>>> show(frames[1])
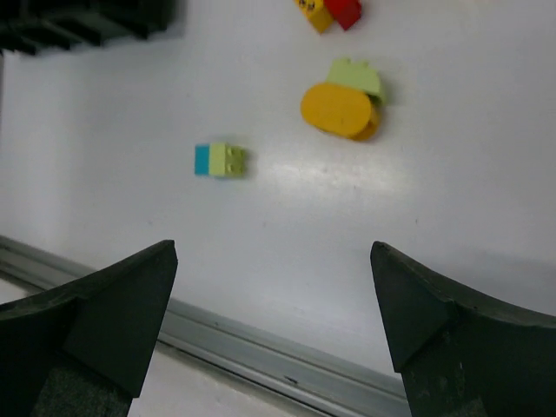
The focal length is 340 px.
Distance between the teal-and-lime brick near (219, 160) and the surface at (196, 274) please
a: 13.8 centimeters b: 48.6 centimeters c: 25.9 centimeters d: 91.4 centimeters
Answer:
a
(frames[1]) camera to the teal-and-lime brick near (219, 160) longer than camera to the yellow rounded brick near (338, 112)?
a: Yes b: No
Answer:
a
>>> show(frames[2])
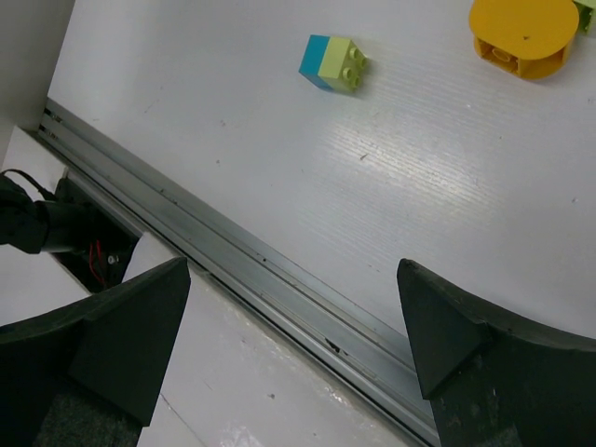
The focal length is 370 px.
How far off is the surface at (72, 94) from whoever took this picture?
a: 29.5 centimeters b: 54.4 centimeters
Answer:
b
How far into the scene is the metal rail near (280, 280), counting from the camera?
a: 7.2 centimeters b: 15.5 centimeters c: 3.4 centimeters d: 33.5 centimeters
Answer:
d
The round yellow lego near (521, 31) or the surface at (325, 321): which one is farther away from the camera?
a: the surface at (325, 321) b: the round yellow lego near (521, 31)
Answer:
a
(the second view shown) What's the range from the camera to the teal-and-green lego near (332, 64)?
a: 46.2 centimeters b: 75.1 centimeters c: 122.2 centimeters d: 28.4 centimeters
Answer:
d
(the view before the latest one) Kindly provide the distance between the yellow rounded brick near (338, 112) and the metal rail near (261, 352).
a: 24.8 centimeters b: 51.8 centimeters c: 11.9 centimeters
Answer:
a
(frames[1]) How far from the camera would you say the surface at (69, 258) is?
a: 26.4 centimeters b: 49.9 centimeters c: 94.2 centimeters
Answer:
b
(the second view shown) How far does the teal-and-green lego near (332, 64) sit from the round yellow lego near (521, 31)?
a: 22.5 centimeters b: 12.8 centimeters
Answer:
b
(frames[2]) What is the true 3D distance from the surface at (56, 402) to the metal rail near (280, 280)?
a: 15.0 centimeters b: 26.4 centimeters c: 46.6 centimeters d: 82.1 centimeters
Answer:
b
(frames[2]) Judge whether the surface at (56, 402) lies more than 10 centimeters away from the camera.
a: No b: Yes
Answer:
a
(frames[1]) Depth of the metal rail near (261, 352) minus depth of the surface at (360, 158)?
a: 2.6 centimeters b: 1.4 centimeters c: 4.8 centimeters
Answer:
c
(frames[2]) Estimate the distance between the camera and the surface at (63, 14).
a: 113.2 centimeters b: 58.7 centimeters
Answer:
b
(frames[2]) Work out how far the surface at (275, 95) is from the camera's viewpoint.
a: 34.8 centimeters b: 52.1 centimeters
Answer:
a
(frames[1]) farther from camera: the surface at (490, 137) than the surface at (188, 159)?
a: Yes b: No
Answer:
b
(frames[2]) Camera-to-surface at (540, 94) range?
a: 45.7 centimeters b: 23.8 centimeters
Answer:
b
